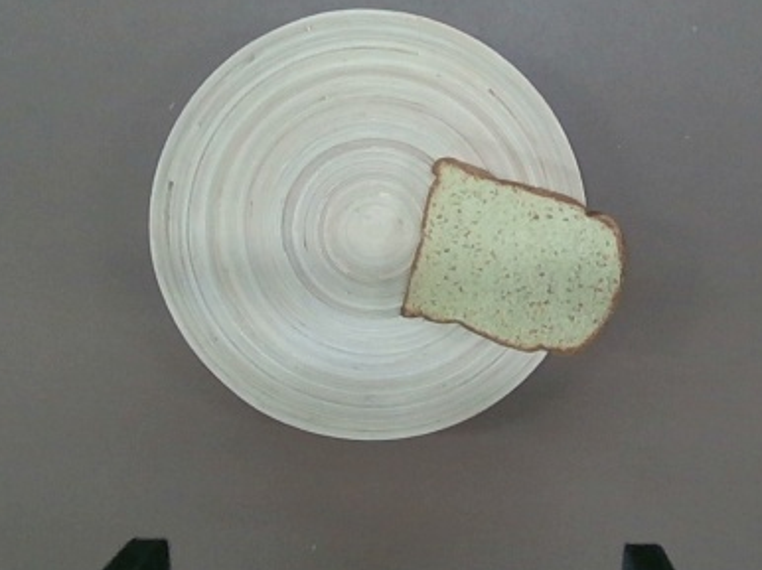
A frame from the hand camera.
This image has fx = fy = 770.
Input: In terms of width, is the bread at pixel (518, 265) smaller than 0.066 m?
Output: Nope
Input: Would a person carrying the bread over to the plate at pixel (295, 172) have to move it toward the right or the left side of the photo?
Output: Left
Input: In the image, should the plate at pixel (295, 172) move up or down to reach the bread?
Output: Down
